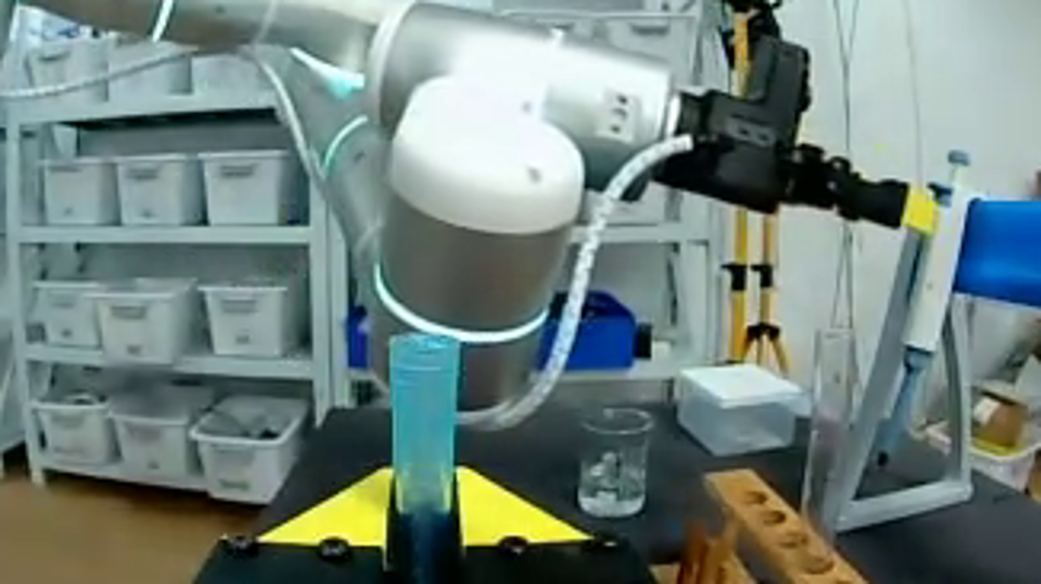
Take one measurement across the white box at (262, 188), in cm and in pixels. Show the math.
True size ~ 29.2 cm
Edge pixels: (205, 188), (295, 188)
Size in the image = 295 - 205 = 90 px
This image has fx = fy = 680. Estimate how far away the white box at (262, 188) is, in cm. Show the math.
Depth = focal length * true size / size in the image = 680 * 29.2 / 90 = 220.6 cm
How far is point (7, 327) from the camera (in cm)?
238.2
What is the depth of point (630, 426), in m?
0.555
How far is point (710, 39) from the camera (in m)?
1.952
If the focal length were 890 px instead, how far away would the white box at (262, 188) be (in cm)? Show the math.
Depth = focal length * true size / size in the image = 890 * 29.2 / 90 = 288.8 cm
